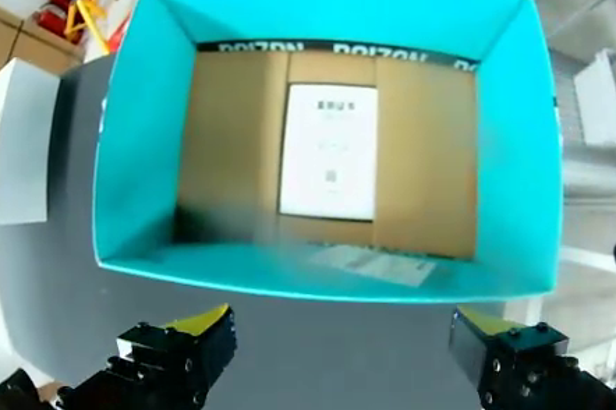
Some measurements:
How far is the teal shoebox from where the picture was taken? 24.3cm.
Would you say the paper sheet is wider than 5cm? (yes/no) Yes.
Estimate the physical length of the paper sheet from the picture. 16.3cm.
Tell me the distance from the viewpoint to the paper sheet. 34.5cm.
